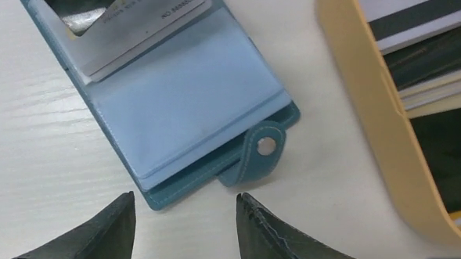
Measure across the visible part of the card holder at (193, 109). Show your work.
Actual span ≈ 10.0 cm
Edges: (93, 115), (238, 24)
Span in pixels = √((238 - 93)² + (115 - 24)²) = 171 px
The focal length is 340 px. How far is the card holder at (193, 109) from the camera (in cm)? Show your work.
Depth = focal length × actual span / span in pixels = 340 × 10.0 / 171 = 19.9 cm
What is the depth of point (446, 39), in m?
0.180
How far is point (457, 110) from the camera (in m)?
0.180
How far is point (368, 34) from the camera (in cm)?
16.0
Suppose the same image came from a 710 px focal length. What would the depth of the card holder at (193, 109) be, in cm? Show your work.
Depth = focal length × actual span / span in pixels = 710 × 10.0 / 171 = 41.5 cm
